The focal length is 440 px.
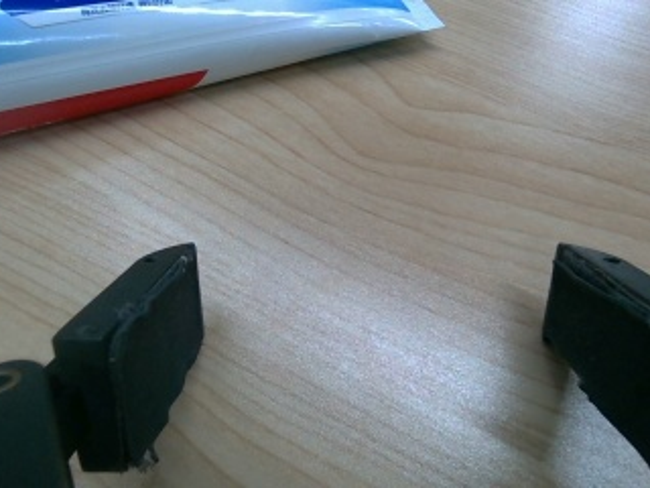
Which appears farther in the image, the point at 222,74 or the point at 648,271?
the point at 222,74

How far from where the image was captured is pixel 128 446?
0.063m

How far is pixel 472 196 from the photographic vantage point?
4.77 inches

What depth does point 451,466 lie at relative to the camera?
3.55 inches

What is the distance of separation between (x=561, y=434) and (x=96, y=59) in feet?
0.481

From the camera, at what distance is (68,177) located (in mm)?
128

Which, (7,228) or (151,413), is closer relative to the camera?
(151,413)

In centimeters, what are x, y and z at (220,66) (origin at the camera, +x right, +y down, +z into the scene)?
(-3.1, -5.3, 13.2)

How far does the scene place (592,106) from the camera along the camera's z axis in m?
0.136

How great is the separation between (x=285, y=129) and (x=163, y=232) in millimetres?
47

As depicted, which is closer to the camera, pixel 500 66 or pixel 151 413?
pixel 151 413

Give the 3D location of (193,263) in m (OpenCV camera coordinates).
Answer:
(-0.026, 0.004, 0.087)

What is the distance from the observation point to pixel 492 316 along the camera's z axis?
10.5cm

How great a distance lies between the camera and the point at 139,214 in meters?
0.121

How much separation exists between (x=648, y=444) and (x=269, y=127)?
4.57 inches

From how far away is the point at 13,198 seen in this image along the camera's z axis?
0.409 feet
